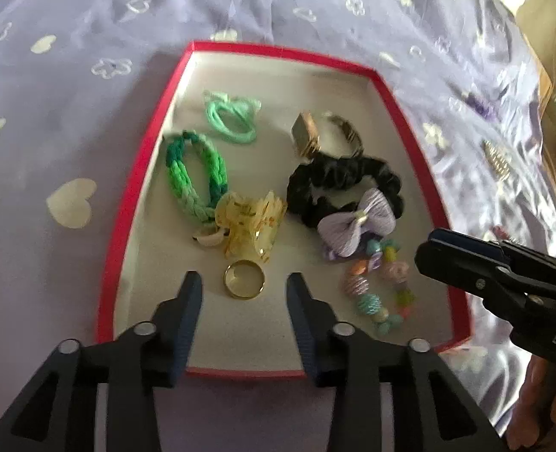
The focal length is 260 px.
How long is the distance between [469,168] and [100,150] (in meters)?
0.387

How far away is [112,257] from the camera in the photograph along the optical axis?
111 mm

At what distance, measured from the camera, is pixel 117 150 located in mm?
156

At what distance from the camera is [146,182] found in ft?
0.480

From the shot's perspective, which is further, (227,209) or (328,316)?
(227,209)

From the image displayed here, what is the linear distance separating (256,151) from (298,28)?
234 mm

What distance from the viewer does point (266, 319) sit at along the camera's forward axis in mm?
138

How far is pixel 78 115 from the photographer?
0.510ft

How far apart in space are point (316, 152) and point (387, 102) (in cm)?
12.5

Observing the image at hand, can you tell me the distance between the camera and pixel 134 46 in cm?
20.8

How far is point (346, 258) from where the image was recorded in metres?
0.159

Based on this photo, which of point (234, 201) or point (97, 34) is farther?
point (97, 34)

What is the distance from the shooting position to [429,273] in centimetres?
11.8

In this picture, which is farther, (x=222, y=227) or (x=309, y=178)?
(x=309, y=178)

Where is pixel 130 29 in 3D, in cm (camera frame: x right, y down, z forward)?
(-16.9, -23.7, 21.5)

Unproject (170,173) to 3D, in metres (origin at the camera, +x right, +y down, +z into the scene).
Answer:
(-0.068, -0.033, 0.156)

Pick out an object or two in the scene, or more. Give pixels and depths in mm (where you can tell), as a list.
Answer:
- green braided band [195,174]
- purple bow [358,222]: 145 mm
- gold watch [324,136]
- gold ring [244,279]
- black scrunchie [342,183]: 167 mm
- purple bedsheet [42,145]: 135 mm

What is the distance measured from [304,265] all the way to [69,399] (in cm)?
13.5
